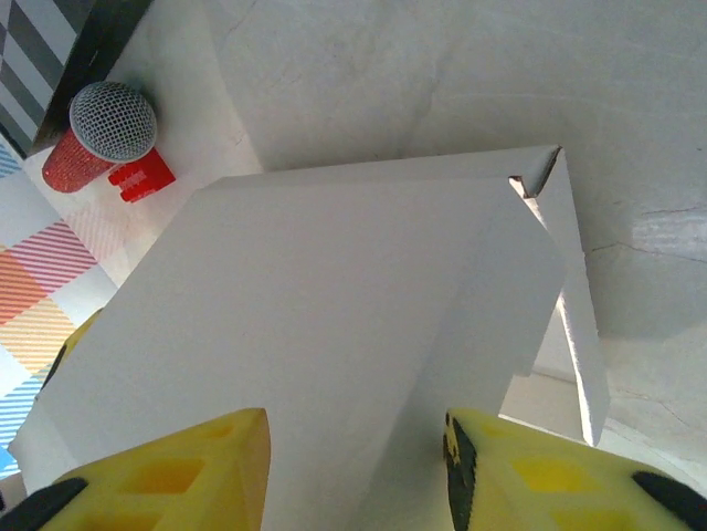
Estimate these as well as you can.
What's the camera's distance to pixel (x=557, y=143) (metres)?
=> 0.154 m, roughly.
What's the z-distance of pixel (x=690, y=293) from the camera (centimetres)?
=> Approximately 15.8 cm.
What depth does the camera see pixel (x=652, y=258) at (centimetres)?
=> The camera is 15.8 cm from pixel (x=652, y=258).
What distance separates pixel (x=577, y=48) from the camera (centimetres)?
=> Looks like 13.3 cm.
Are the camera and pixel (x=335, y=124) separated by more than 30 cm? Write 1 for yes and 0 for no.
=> 0
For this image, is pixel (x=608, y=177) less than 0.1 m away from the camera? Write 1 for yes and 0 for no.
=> 0
